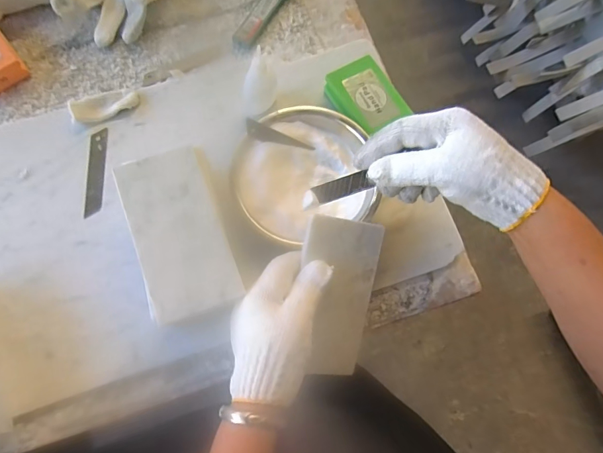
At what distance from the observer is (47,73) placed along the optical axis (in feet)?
1.608

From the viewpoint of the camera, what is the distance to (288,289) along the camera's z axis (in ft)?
1.195

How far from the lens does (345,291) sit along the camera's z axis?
0.394 metres

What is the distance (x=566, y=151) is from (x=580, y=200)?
22.6cm

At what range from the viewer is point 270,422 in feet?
1.054

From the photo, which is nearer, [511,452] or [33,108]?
[33,108]

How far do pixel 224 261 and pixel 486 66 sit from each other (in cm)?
140.6

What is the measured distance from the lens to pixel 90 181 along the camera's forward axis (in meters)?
0.446

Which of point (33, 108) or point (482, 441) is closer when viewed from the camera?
point (33, 108)

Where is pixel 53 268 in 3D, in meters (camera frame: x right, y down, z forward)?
(-0.251, 0.042, 0.414)

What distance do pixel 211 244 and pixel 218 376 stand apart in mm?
140

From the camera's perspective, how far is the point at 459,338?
1338 millimetres

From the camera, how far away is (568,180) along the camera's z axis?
63.15 inches

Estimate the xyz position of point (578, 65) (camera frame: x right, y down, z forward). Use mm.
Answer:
(809, -470, 1197)

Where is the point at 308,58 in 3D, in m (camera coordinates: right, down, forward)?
(0.009, -0.208, 0.508)

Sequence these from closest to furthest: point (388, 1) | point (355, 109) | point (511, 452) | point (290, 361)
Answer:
point (290, 361) → point (355, 109) → point (511, 452) → point (388, 1)

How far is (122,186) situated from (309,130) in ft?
0.641

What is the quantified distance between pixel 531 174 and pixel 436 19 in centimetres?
145.5

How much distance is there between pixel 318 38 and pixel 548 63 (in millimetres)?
1124

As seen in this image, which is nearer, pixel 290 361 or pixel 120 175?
pixel 290 361

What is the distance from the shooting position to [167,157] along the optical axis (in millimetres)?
386

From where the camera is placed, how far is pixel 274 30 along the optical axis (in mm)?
518

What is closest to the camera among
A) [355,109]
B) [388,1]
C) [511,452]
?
[355,109]
